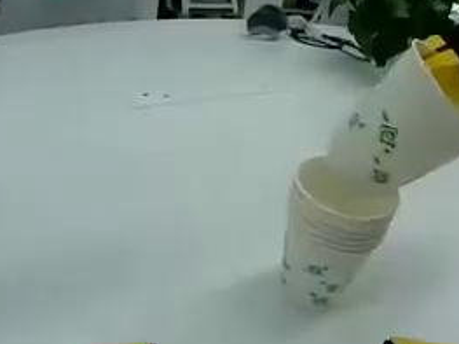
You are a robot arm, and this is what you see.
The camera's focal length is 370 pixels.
Printing this photo line by line beginning at the top, would the potted plant start printing later than the white paper cup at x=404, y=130?
no
A shout from the camera bounces off each object. Which of the white paper cup or the potted plant sends its echo back quicker?
the white paper cup
